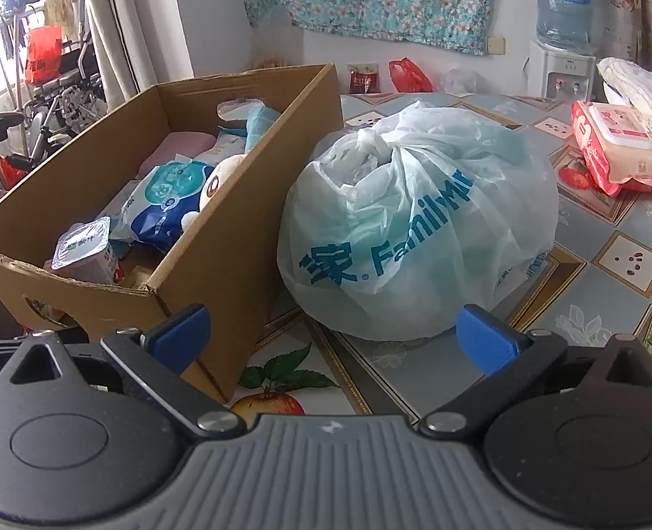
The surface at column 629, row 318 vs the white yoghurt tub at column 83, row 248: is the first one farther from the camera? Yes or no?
No
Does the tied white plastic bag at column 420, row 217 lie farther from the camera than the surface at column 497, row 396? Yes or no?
Yes
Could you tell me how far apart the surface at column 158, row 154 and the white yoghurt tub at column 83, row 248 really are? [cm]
~23.7 cm
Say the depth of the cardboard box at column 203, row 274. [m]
~0.212 m
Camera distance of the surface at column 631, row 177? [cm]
~32.7 cm
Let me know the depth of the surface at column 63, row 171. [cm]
~37.0 cm
